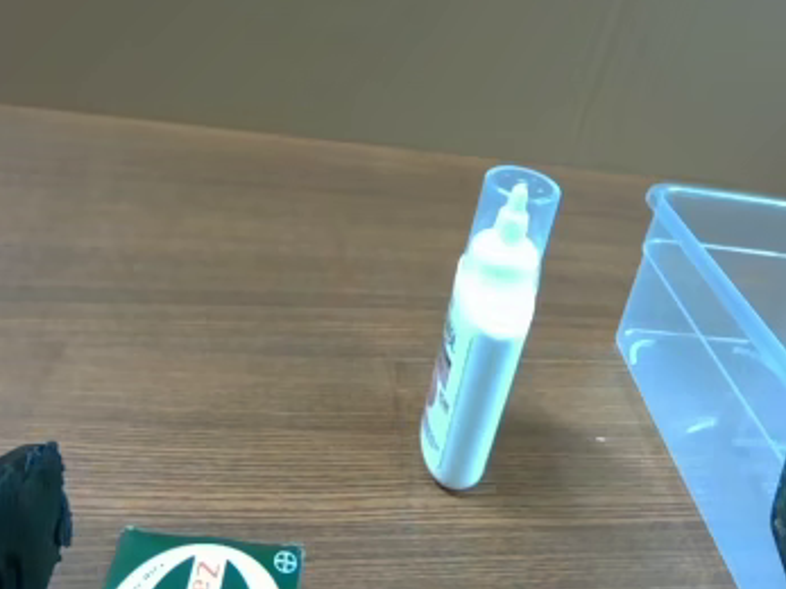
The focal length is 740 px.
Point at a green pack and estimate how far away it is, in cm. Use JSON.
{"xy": [184, 581], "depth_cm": 22.9}
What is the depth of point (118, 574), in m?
0.228
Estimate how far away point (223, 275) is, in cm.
41.7
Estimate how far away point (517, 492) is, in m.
0.321
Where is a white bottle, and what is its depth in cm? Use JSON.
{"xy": [497, 277], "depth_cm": 27.5}
